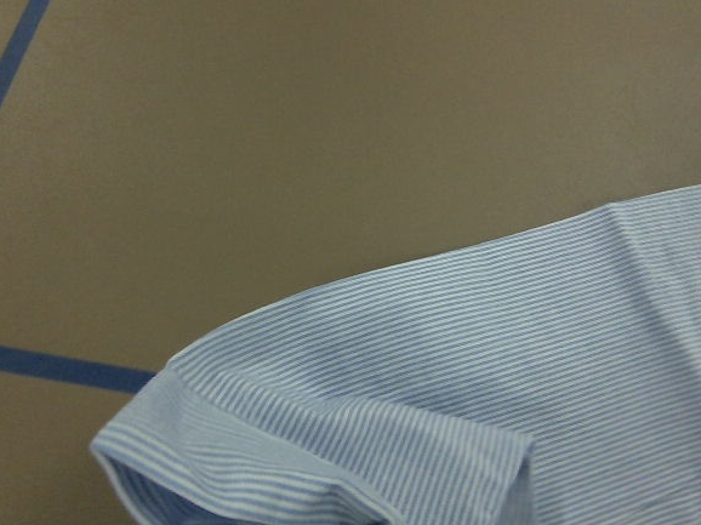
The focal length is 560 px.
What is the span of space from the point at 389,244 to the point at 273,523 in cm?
13.4

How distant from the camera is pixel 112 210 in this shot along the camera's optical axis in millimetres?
256

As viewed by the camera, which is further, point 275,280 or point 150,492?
point 275,280

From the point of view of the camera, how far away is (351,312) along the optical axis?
24.8 cm

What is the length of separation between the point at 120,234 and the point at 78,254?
0.064 ft

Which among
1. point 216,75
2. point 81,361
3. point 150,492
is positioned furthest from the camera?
point 216,75

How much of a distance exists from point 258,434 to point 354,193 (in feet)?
0.401

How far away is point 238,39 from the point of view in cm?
29.7

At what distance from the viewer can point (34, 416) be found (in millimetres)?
222

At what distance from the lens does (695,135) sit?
12.13 inches

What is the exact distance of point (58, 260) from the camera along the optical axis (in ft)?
0.806

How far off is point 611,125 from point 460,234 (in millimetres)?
112

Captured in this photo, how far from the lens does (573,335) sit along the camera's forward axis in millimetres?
260

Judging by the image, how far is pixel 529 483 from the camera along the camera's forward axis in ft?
0.738

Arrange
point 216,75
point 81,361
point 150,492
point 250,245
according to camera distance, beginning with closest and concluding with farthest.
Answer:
point 150,492 < point 81,361 < point 250,245 < point 216,75

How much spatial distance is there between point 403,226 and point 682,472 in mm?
164

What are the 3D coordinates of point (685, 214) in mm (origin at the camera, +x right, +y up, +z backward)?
(172, 25, -289)

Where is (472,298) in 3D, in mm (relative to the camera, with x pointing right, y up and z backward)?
(56, -17, -259)

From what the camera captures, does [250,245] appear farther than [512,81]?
No

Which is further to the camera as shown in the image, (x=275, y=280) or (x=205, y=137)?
(x=205, y=137)

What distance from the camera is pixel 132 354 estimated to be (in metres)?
0.235

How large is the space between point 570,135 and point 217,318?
20.4 cm

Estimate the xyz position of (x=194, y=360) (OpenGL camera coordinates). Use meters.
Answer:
(-0.064, -0.040, -0.231)
